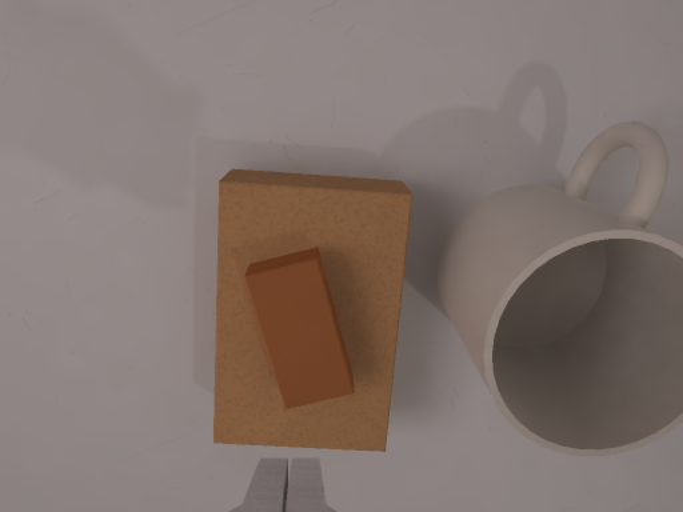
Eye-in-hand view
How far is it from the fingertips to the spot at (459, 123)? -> 7.5 in
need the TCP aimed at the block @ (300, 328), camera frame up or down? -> up
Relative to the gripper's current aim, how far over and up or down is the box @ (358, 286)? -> 0.9 in to the right; 0.9 in up
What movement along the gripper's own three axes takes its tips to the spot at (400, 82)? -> 1.7 in to the right; 4.4 in up; 5.9 in forward
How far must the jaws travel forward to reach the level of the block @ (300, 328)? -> 3.7 in
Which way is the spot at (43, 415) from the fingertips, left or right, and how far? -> 5.6 in to the left
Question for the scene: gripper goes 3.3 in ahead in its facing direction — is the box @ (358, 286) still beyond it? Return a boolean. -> true
